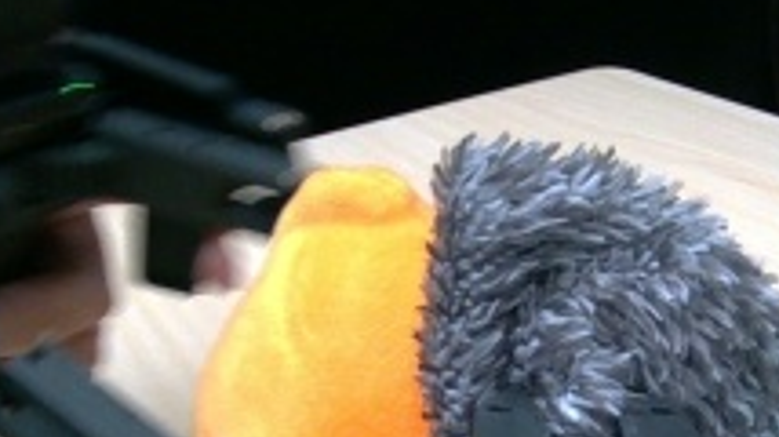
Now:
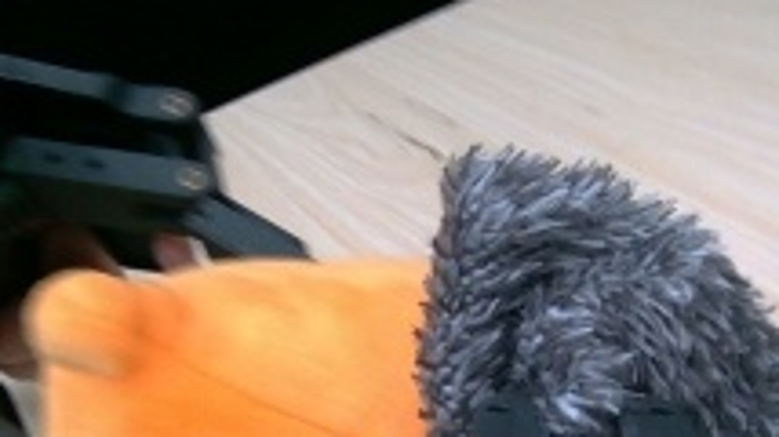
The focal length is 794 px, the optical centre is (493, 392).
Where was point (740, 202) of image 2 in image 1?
hidden
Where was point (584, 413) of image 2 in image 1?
moved
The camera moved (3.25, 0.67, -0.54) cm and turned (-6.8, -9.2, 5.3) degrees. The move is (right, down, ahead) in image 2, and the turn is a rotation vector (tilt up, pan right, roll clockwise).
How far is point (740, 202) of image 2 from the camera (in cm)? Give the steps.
Match in image 1: hidden, so can't triangulate
Depth ≈ 33.1 cm
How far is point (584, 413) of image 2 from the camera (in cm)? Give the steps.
Match in image 1: it moved, so can't triangulate
Depth ≈ 9.9 cm
